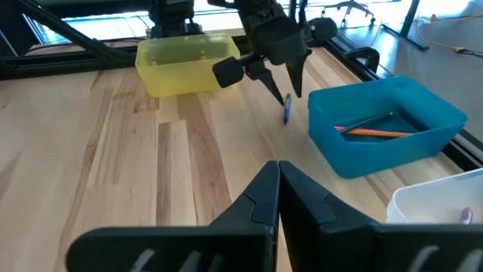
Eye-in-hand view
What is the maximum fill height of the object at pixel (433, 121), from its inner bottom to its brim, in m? 0.061 metres
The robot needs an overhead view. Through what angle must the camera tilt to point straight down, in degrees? 48°
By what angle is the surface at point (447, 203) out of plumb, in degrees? 8°
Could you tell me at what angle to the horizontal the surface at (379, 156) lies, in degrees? 87°
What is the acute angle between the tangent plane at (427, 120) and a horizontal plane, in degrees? 86°
